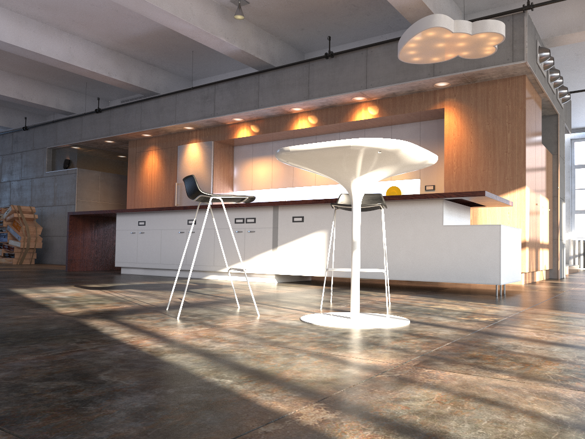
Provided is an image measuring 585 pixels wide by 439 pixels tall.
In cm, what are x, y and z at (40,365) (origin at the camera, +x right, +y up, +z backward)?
(-90, -44, -166)

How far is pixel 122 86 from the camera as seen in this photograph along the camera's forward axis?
965cm

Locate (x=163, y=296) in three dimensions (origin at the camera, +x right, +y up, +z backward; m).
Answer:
(-1.24, -0.54, -4.14)

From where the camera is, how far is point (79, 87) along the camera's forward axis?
37.2ft

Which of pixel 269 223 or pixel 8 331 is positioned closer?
pixel 8 331

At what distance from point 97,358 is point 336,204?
198 cm

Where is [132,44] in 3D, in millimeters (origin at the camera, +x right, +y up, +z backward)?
(-3187, 3271, -8888)

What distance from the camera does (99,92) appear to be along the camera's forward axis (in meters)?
11.7

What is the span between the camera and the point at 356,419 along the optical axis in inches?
46.4

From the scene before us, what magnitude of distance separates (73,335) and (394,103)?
6.25 m

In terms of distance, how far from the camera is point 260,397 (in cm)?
134

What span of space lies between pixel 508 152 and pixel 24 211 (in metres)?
10.2

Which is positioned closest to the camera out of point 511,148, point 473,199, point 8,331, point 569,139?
point 8,331

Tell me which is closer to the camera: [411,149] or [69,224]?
[411,149]

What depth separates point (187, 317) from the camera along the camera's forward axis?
114 inches

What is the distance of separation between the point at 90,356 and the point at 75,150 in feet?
35.7

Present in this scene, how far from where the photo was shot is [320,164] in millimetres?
2754

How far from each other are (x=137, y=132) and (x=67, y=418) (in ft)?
32.1

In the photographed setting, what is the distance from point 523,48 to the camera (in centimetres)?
612

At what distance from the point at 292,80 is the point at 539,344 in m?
6.61

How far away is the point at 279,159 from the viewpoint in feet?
9.43

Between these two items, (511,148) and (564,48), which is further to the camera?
(564,48)

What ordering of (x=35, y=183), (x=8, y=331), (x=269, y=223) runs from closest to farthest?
1. (x=8, y=331)
2. (x=269, y=223)
3. (x=35, y=183)
